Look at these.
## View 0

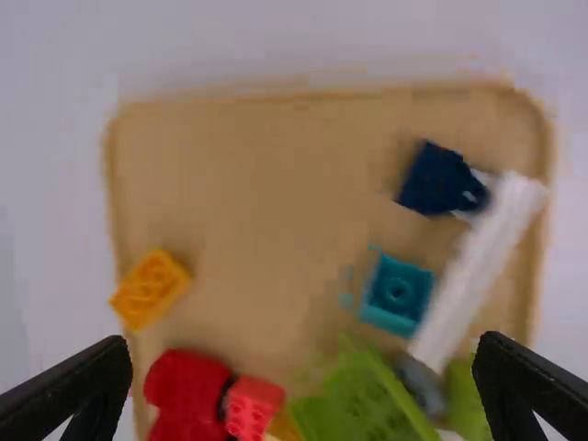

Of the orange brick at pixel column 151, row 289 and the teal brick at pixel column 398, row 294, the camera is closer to the teal brick.
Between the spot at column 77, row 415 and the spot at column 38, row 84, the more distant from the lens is the spot at column 38, row 84.
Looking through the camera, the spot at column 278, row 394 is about 242 mm away.
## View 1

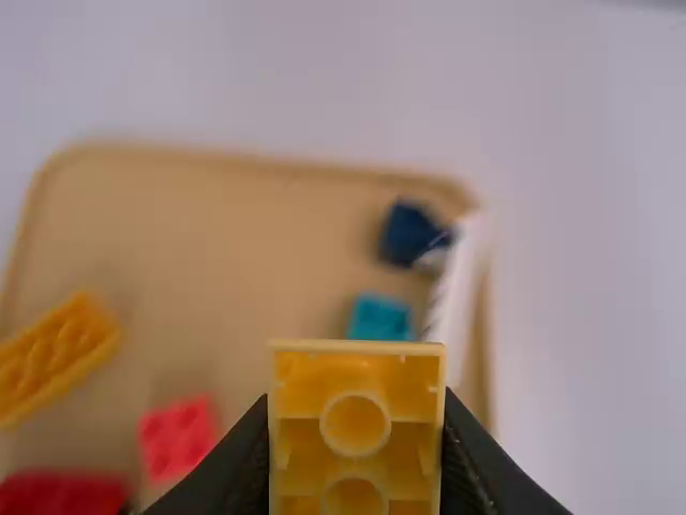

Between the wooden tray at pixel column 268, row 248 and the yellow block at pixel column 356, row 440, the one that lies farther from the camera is the wooden tray.
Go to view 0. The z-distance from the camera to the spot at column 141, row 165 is 251 mm.
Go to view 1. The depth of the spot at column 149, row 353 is 230 mm.
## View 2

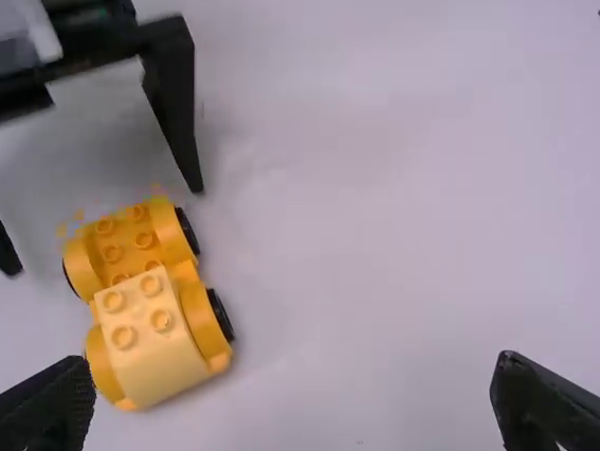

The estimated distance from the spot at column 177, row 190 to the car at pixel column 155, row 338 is 101 mm.
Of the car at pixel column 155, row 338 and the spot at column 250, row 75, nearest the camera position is the car at pixel column 155, row 338.
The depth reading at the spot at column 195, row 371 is 170 mm.
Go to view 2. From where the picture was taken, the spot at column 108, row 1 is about 173 mm away.
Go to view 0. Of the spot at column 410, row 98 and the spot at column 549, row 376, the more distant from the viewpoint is the spot at column 410, row 98.
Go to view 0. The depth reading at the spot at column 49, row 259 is 299 mm.
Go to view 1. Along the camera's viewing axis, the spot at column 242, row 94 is 281 mm out.
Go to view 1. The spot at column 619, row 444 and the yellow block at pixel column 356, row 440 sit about 247 mm from each other.
